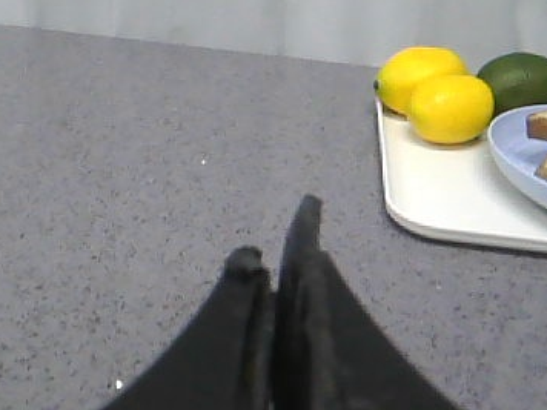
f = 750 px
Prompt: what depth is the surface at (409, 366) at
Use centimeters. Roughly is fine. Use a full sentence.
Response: The range from the camera to the surface at (409, 366) is 9 centimeters.

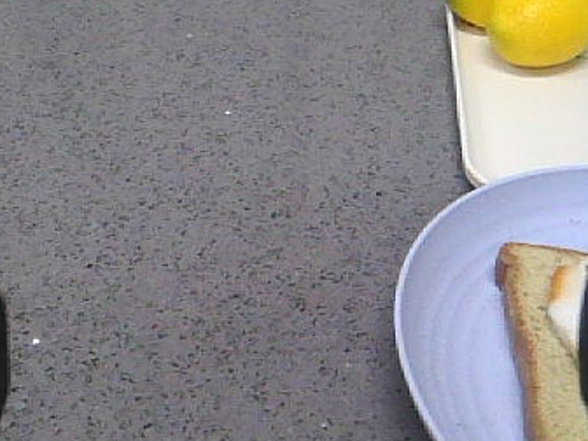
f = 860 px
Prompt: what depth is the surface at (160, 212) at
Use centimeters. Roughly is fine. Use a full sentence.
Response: The range from the camera to the surface at (160, 212) is 42 centimeters.

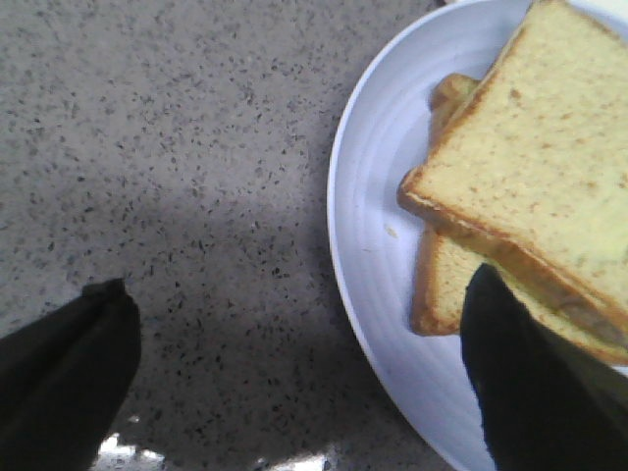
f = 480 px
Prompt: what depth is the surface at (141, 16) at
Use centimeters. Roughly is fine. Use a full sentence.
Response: The range from the camera to the surface at (141, 16) is 22 centimeters.

